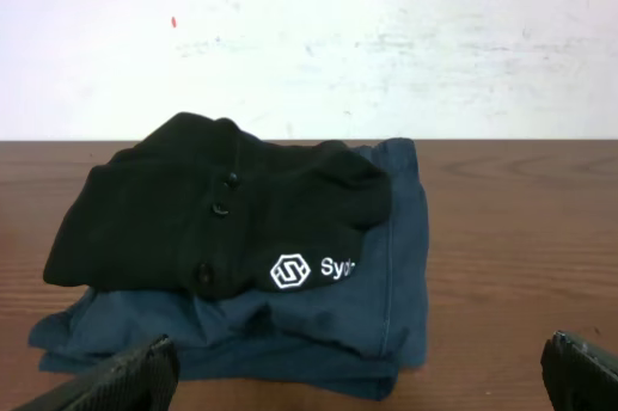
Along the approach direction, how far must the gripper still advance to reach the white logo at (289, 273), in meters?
0.129

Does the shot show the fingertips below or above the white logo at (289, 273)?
below

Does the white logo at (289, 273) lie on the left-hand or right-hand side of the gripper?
left

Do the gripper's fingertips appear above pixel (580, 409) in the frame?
yes

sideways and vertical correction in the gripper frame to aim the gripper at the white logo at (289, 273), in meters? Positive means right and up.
(-0.044, -0.065)

